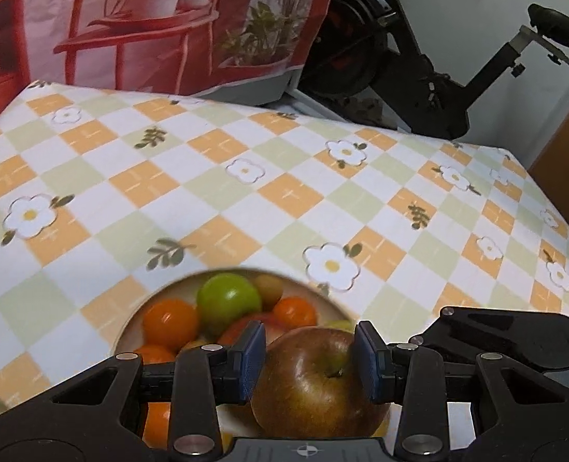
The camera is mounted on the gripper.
1. Say the depth of the bench seen at (212, 200). I need it in inches. Reply in plain English.
15.2 inches.
2. depth from camera for the fruit bowl seen at (160, 299)
I need it in inches. Reply in plain English.
10.6 inches or so.
3. Of the point at (115, 217) and the point at (4, 72), which one is farther from the camera? Reply in plain English.
It's the point at (4, 72).
